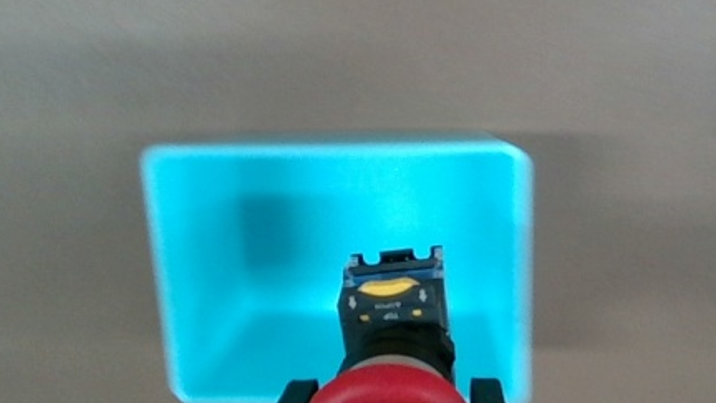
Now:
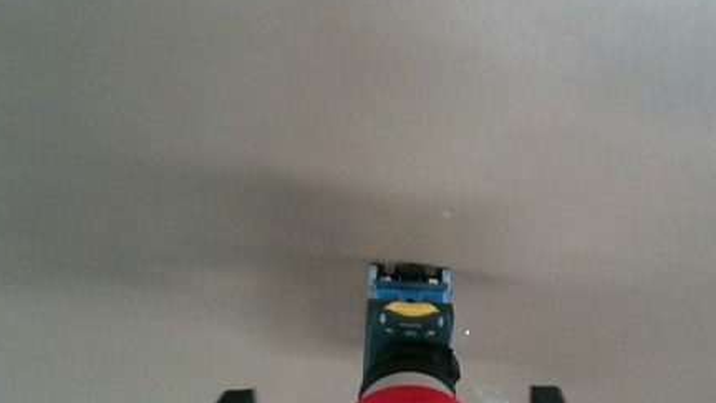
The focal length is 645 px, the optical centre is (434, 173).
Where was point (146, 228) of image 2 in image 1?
out of view
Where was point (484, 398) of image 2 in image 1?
out of view
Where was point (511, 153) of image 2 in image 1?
out of view
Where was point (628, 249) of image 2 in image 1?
out of view
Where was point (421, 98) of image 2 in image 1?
out of view
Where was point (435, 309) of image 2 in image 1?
moved
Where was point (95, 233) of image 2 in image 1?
out of view
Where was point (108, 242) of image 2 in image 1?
out of view
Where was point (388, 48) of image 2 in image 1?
out of view
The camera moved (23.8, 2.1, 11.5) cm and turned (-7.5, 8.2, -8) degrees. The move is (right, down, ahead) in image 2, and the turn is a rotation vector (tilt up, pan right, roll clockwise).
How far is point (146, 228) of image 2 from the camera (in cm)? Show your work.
Same point in image 1: out of view, so can't triangulate
Depth ≈ 22.9 cm
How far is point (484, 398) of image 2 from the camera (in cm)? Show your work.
Same point in image 1: out of view, so can't triangulate
Depth ≈ 26.3 cm
